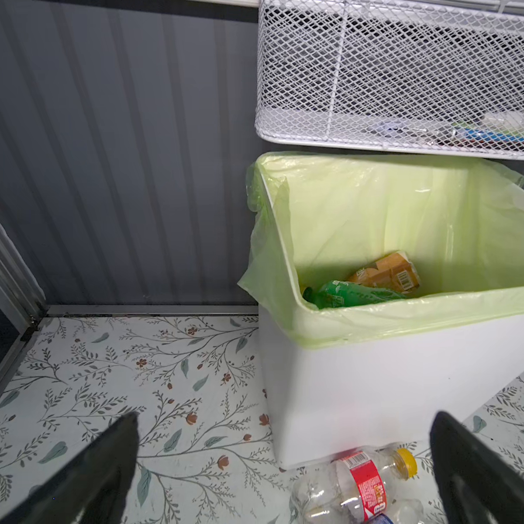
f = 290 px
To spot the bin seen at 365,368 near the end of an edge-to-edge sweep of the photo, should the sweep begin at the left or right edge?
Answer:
Left.
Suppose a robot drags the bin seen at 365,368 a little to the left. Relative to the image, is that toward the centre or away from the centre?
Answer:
Toward the centre.
